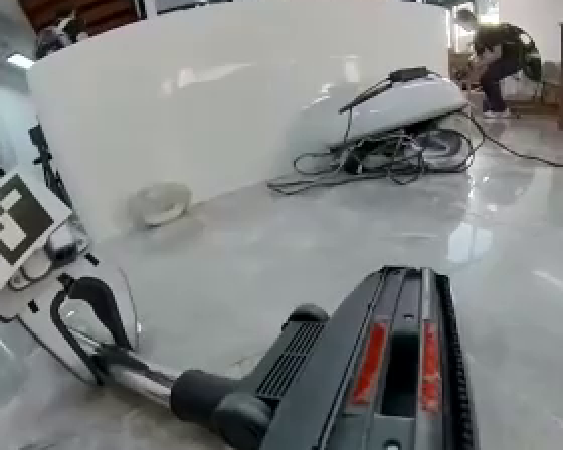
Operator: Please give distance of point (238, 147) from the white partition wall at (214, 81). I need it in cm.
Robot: 21.2 cm.
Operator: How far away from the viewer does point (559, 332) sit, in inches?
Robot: 6.9 in.
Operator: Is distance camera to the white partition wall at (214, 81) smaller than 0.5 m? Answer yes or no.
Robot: No.
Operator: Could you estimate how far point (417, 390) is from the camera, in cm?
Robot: 8.9 cm.
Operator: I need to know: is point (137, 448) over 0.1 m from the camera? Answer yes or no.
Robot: Yes.
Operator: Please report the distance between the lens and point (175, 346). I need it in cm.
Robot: 30.7 cm.
